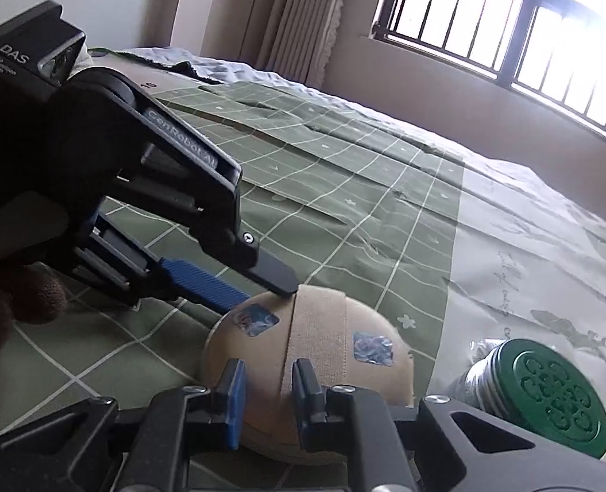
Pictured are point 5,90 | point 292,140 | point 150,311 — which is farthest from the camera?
point 292,140

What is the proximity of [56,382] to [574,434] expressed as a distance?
213 millimetres

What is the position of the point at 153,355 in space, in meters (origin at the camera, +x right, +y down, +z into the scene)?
(-0.072, 0.053, 0.194)

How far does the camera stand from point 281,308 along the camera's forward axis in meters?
0.181

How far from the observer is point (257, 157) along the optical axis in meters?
0.500

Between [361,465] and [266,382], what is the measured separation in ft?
0.282

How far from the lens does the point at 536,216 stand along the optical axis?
0.693m

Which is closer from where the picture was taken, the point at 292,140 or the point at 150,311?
the point at 150,311

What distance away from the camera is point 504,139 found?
6.085 ft

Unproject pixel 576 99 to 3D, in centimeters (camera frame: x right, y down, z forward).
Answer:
(135.3, -73.3, 170.3)

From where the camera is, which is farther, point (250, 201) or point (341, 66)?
point (341, 66)

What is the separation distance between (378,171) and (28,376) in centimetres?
53.5

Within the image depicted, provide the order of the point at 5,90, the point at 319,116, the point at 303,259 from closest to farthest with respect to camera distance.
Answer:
the point at 5,90, the point at 303,259, the point at 319,116

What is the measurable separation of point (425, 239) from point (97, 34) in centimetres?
137.7

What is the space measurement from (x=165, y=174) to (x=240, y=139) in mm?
397

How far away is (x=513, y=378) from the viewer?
0.463 ft

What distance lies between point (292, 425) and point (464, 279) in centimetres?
28.8

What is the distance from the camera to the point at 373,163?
64.3cm

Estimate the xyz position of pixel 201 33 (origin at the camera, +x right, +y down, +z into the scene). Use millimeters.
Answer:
(-412, -911, 1631)

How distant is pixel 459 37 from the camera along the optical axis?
183.8cm

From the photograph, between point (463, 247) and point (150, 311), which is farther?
point (463, 247)

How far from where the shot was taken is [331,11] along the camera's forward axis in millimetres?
1854

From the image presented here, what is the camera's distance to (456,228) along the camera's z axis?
49.6 centimetres
